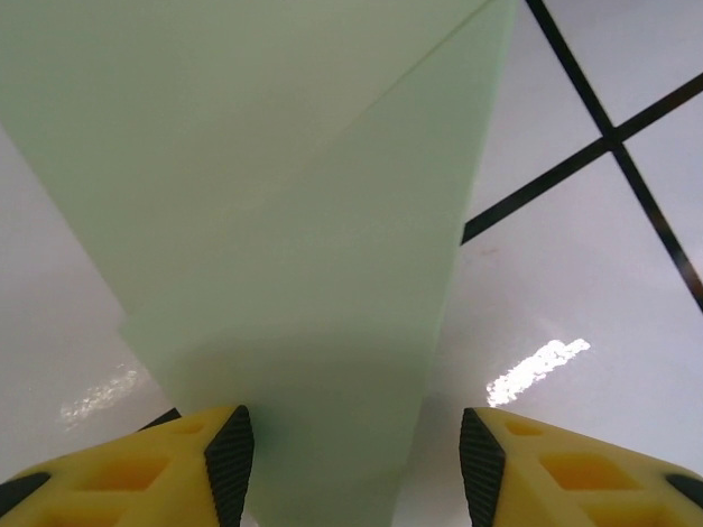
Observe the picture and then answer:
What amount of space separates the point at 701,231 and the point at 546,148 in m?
0.044

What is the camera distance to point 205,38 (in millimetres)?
98

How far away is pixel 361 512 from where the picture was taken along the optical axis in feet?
0.342

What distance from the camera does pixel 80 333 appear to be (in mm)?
97

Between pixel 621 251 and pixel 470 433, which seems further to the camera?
pixel 621 251

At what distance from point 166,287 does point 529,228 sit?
8.5 centimetres

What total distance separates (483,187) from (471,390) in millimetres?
48

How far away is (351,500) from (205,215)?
0.243 ft

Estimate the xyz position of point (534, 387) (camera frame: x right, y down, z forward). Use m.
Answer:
(0.044, 0.030, 0.106)

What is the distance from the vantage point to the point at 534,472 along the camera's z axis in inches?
2.49

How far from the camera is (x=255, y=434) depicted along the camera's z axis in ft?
0.333

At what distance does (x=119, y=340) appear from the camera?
9.8 centimetres

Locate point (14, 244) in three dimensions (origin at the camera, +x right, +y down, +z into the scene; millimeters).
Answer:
(-74, -4, 96)

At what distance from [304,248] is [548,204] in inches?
2.31

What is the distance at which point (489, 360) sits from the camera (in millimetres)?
105

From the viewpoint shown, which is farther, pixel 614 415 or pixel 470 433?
pixel 614 415

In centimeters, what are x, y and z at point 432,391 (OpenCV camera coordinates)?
(1.9, 3.0, 10.4)

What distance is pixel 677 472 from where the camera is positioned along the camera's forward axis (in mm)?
63

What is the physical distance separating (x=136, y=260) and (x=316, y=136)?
4.9 centimetres

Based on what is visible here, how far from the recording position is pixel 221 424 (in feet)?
0.259
